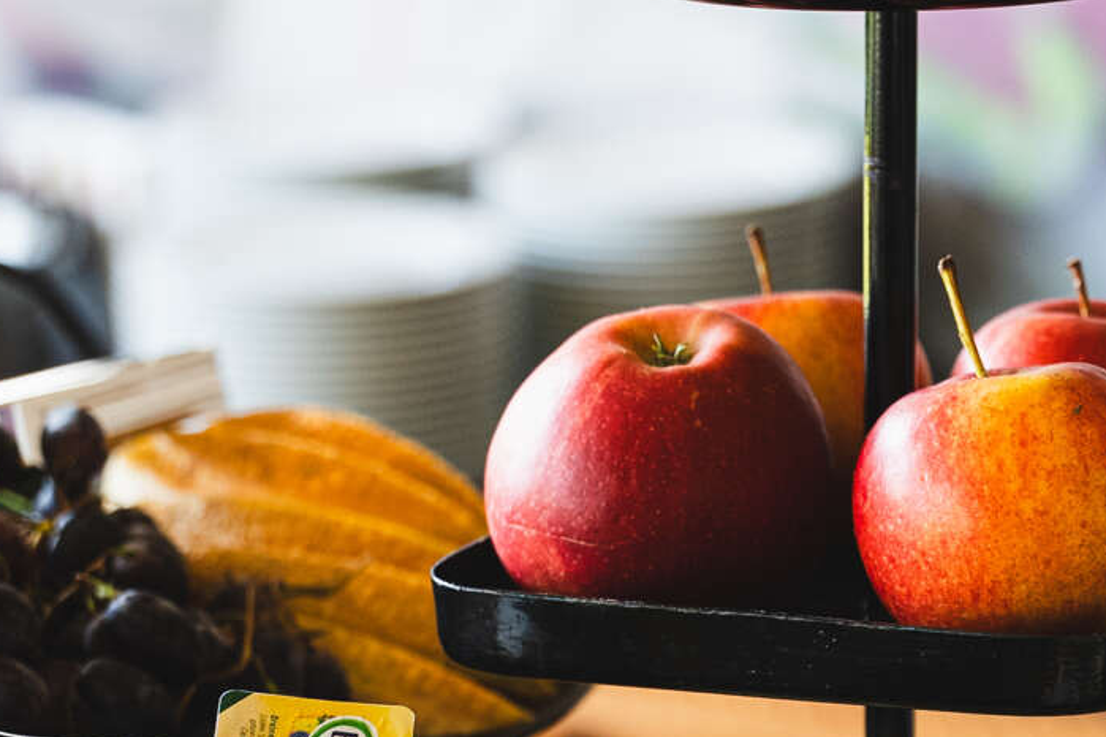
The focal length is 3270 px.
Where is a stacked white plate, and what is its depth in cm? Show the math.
Pixel: (340, 310)
Endpoints: (121, 269), (513, 339)
Size in pixels = sqrt((513 - 121)**2 + (339 - 269)**2) = 398 px
Physical size ~ 18.8 cm
Distance from the camera = focal length * physical size / size in pixels = 3270 * 18.8 / 398 = 154.5 cm
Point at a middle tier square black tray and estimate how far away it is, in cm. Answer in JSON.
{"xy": [885, 647], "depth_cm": 66.6}
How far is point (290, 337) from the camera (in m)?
1.501
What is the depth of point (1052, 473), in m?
0.658
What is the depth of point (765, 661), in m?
0.673
